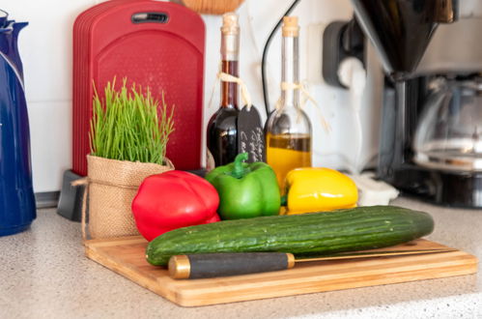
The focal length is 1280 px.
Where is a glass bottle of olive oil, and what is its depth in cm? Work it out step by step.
Location: (289, 113)
Edge pixels: (283, 190), (291, 16)
Span in the image = sqrt((291 - 283)**2 + (190 - 16)**2) = 174 px
True span ~ 21.4 cm
Depth = focal length * true span / span in the image = 1280 * 21.4 / 174 = 157.4 cm
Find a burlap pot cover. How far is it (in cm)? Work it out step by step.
Location: (115, 194)
Edge pixels: (96, 238), (129, 161)
Span in the image = sqrt((129 - 96)**2 + (238 - 161)**2) = 84 px
True span ~ 9.3 cm
Depth = focal length * true span / span in the image = 1280 * 9.3 / 84 = 141.7 cm
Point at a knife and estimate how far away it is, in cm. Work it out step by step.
Location: (263, 261)
Edge pixels: (168, 269), (456, 249)
Span in the image = sqrt((456 - 168)**2 + (269 - 249)**2) = 289 px
True span ~ 28.3 cm
Depth = focal length * true span / span in the image = 1280 * 28.3 / 289 = 125.3 cm
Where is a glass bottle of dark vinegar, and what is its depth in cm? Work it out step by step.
Location: (229, 98)
Edge pixels: (219, 165), (233, 14)
Span in the image = sqrt((233 - 219)**2 + (165 - 14)**2) = 152 px
True span ~ 18.0 cm
Depth = focal length * true span / span in the image = 1280 * 18.0 / 152 = 151.6 cm
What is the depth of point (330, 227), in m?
1.34
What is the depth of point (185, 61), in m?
1.62
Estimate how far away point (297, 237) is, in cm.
131.7
